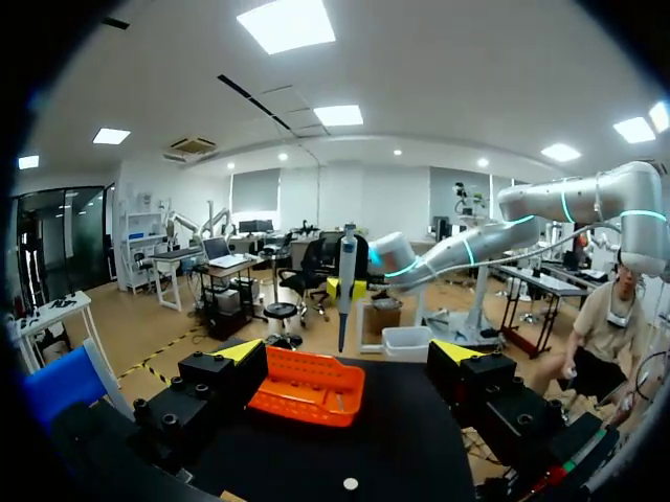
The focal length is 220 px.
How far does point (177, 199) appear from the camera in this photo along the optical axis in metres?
3.873

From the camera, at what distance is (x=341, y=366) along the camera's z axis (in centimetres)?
47.6

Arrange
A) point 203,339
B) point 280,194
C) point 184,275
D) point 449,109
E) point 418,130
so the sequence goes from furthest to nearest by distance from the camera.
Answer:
point 280,194
point 184,275
point 418,130
point 449,109
point 203,339

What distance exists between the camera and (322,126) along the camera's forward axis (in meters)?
2.939

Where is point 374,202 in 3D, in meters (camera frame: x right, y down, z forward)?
(0.658, -1.357, 4.955)

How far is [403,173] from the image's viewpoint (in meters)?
4.746

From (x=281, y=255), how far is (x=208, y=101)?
6.973 feet

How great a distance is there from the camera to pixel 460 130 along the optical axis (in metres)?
2.566

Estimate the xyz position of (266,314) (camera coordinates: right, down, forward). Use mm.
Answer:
(-703, 470, 1850)

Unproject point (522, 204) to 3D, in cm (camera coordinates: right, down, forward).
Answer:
(44.7, -14.4, 41.5)

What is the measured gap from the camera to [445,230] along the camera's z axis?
458.5cm

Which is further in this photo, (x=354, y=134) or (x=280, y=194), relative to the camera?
(x=280, y=194)

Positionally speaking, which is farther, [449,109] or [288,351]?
[449,109]

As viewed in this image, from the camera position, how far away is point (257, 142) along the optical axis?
136.39 inches

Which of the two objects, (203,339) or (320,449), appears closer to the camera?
(320,449)

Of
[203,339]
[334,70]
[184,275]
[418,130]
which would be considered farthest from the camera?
[184,275]

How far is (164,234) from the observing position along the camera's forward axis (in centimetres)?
353.7

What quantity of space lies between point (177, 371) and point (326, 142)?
3838 millimetres

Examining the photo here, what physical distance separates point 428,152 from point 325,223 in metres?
2.816

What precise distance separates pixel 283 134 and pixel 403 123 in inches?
77.12

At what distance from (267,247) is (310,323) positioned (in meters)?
1.002

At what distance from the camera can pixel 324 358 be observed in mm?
481

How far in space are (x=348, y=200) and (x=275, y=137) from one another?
2.230 metres
